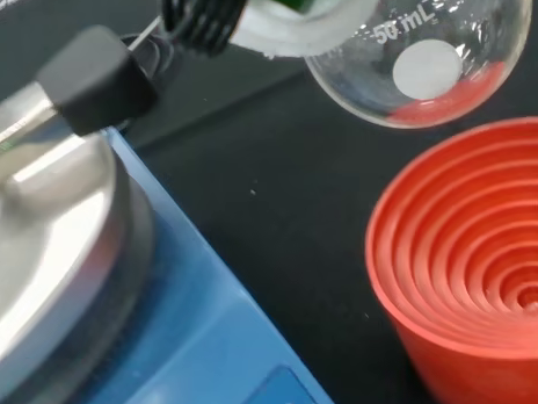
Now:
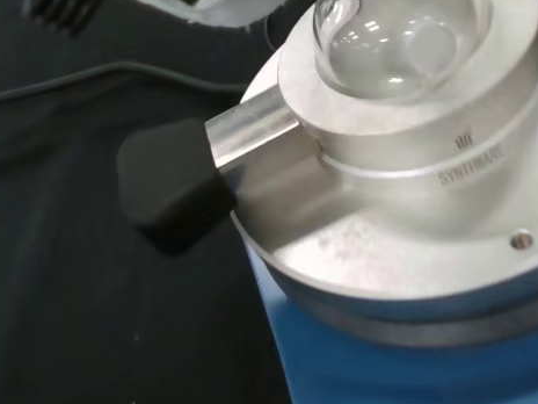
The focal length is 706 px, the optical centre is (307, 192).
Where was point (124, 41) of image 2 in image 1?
out of view
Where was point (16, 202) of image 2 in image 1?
out of view
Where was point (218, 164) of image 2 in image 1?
out of view
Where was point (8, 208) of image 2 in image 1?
out of view
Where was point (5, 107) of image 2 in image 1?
out of view
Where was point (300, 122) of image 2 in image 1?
out of view
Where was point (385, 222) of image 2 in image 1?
out of view
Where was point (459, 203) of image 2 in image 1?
out of view
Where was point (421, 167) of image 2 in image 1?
out of view
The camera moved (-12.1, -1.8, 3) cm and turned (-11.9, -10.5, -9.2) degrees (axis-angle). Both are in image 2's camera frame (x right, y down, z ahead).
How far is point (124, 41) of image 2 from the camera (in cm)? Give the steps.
Match in image 1: out of view, so can't triangulate
Depth ≈ 50.5 cm
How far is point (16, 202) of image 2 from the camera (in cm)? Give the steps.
Match in image 1: out of view, so can't triangulate
Depth ≈ 43.2 cm
